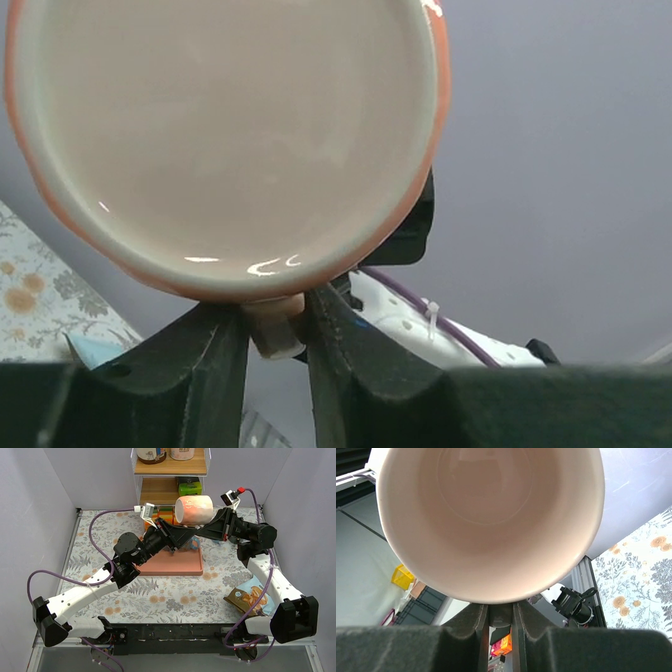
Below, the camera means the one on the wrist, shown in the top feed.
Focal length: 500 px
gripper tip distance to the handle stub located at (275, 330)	30 mm.
